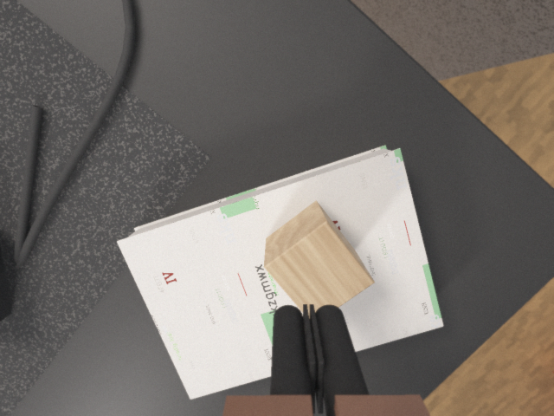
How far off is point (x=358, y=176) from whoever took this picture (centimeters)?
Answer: 19.7 cm
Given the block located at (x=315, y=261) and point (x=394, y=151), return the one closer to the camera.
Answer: the block located at (x=315, y=261)
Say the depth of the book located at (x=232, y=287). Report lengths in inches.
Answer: 8.4 in
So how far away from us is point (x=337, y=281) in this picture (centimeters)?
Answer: 16.5 cm
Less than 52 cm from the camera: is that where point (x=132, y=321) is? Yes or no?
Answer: yes
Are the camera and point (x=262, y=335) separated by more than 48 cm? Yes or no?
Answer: no
